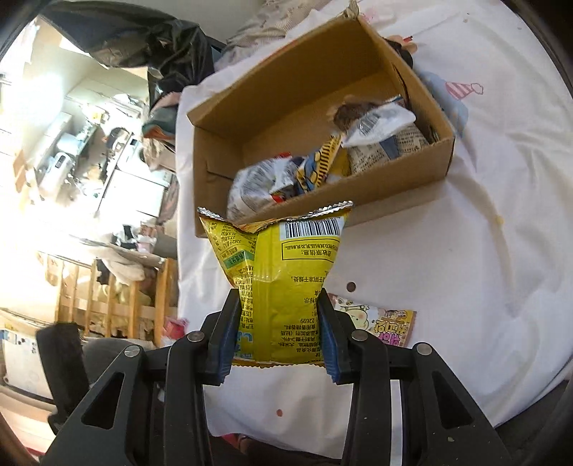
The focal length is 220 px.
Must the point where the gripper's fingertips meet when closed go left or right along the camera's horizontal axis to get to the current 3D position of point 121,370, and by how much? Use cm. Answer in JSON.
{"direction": "left", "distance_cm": 5.4}

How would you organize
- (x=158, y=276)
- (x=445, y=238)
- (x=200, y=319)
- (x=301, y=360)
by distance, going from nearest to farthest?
(x=301, y=360) < (x=445, y=238) < (x=200, y=319) < (x=158, y=276)

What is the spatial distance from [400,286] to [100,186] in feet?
10.13

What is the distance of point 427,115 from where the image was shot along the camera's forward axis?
132 mm

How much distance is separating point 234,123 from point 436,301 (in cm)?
34.5

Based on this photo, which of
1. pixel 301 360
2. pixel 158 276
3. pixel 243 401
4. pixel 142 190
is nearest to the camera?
pixel 301 360

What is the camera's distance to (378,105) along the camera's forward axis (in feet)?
0.55

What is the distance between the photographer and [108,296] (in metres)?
1.42

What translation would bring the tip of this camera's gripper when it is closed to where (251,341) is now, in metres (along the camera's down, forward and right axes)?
(0.011, -0.036, -0.013)

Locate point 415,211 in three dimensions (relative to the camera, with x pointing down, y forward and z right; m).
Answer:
(-0.026, 0.183, 0.133)

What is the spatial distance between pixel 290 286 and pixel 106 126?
3383 millimetres

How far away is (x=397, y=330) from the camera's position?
16.1 centimetres

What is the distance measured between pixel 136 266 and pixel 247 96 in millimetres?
1474

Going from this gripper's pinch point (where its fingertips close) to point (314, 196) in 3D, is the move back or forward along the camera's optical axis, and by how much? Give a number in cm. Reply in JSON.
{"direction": "forward", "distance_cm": 4.2}

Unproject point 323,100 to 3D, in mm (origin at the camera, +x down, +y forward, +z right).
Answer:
(-197, 267, 67)

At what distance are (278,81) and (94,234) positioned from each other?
4.936 feet

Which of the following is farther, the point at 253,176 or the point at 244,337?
the point at 253,176

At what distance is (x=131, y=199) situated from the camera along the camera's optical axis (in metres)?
2.22

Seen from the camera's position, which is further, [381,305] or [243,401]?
[243,401]

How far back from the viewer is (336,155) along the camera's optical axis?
19.7cm

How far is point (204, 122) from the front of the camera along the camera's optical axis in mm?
287

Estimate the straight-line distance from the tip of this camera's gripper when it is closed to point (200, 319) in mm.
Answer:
299

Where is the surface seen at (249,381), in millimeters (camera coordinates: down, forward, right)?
(191, 248, -38)

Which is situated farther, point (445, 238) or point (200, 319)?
point (200, 319)

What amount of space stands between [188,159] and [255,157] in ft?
0.81

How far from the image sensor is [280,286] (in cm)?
9.8

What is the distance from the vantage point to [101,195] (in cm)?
193.8
